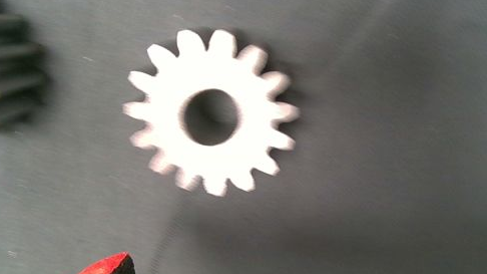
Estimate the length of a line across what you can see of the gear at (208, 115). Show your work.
Actual size ≈ 3.6 cm
Edge pixels: (176, 168), (251, 45)
Size in the image = √((251 − 176)² + (168 − 45)²) = 144 px
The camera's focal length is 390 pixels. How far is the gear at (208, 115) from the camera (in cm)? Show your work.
Depth = focal length × actual size ÷ size in the image = 390 × 3.6 ÷ 144 = 9.8 cm
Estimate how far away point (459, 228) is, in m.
0.135
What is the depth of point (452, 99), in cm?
11.8
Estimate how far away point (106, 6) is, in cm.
10.6
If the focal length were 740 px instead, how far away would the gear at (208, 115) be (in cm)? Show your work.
Depth = focal length × actual size ÷ size in the image = 740 × 3.6 ÷ 144 = 18.5 cm
